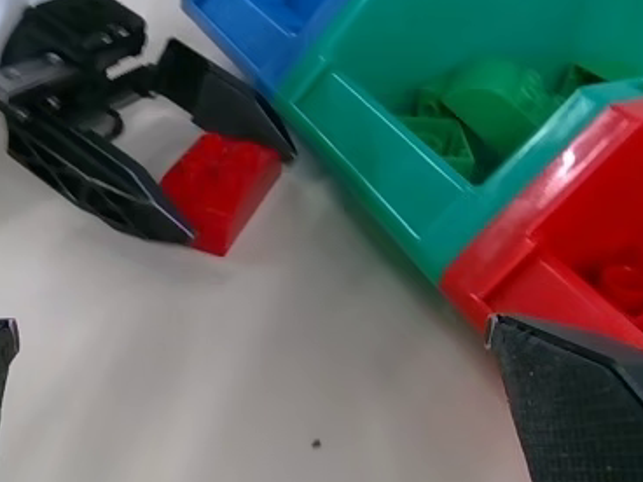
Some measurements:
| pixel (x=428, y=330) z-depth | 23.8 centimeters |
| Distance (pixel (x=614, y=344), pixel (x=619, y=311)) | 12.9 centimeters |
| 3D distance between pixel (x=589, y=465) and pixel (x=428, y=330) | 15.7 centimeters |
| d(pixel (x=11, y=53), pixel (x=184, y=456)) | 16.2 centimeters |
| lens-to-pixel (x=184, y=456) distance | 18.9 centimeters |
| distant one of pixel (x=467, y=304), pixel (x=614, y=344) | pixel (x=467, y=304) |
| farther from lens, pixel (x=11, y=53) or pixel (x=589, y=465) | pixel (x=11, y=53) |
